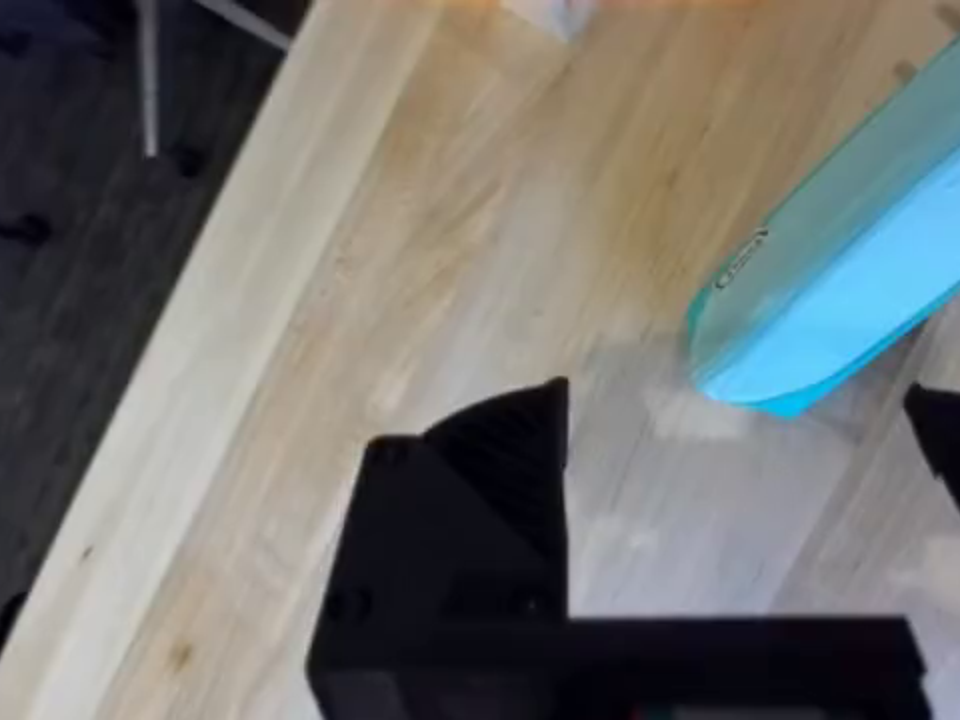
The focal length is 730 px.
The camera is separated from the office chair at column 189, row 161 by 1.551 m.
